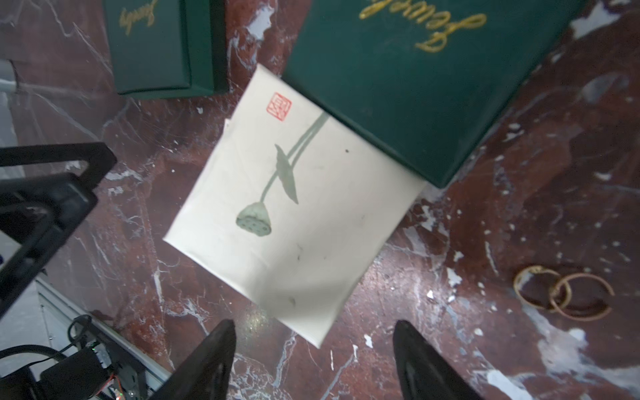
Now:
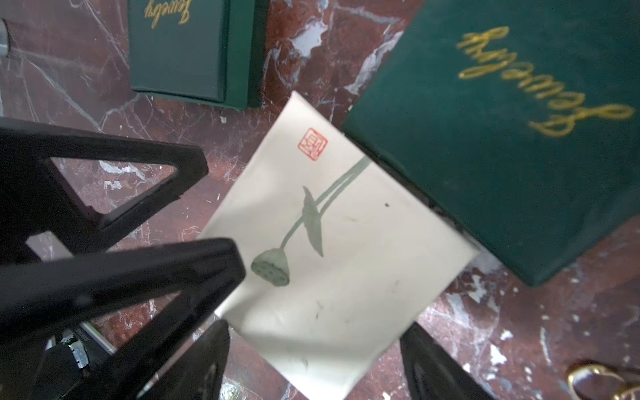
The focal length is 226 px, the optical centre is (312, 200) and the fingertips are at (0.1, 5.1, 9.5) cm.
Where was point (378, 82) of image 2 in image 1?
[303, 36]
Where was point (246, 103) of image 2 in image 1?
[213, 87]
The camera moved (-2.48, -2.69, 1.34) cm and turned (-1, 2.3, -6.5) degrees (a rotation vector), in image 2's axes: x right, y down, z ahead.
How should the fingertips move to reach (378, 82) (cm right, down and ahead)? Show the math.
Same point in image 1: (303, 36)
Lens distortion: small
Corrected for the turn = (303, 36) rotated by (1, -2.3, 6.5) degrees = (313, 29)
Shift in x = 313 − 378 = -65 px
Pixels from centre = 313 − 312 = 1 px
Depth = (focal length × move right − pixels from centre × move ahead) / shift = (226 × (-2.48) − 1 × 1.34) / (-65) = (-560.48 − 1.34) / (-65) = -561.82 / (-65) = 8.6 cm
Right of the camera ≈ 2.5 cm
Down from the camera ≈ -4.2 cm
Offset = (right, down, depth) − fingertips = (2.5, -4.2, 8.6) − (0.1, 5.1, 9.5) = (2.4, -9.3, -0.9) cm
Between the fingers? no
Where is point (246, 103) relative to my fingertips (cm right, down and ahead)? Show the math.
Same point in image 1: (213, 87)
Lens distortion: small
Corrected for the turn = (213, 87) rotated by (1, -2.3, 6.5) degrees = (215, 69)
Shift in y = 69 − 103 = -34 px
Pixels from centre = 69 − 200 = -131 px
Depth = (focal length × move down − pixels from centre × move ahead) / shift = (226 × (-2.69) − (-131) × 1.34) / (-34) = (-607.94 − (-175.54)) / (-34) = -432.4 / (-34) = 12.7 cm
Right of the camera ≈ -3.7 cm
Down from the camera ≈ -5.1 cm
Offset = (right, down, depth) − fingertips = (-3.7, -5.1, 12.7) − (0.1, 5.1, 9.5) = (-3.8, -10.2, 3.2) cm
Between the fingers? no
